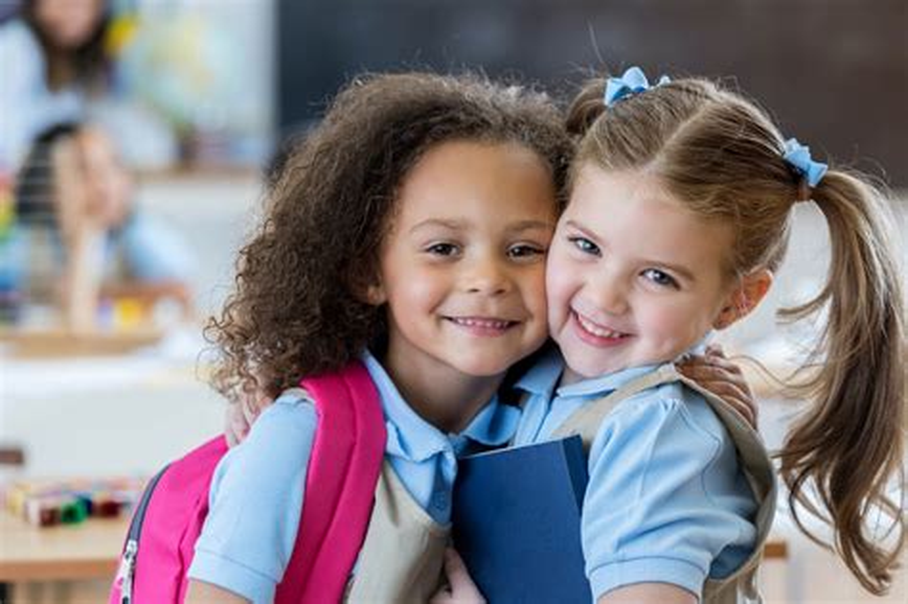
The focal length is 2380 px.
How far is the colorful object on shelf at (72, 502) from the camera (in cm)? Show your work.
Edges: (0, 503), (137, 499)
True size ≈ 11.3 cm
Size in the image = √((137 − 0)² + (503 − 499)²) = 137 px
Depth = focal length × true size / size in the image = 2380 × 11.3 / 137 = 196.3 cm
